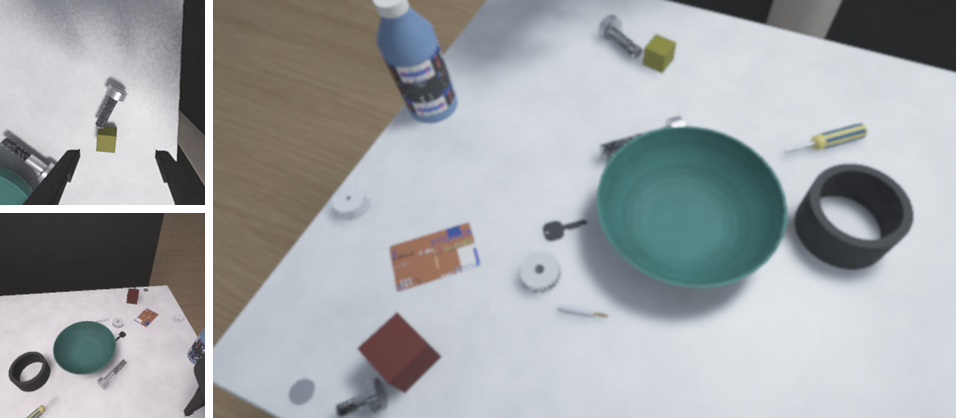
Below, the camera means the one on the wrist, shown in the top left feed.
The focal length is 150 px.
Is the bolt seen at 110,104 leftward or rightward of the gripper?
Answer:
left
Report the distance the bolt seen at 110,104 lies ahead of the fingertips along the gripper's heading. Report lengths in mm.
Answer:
123 mm
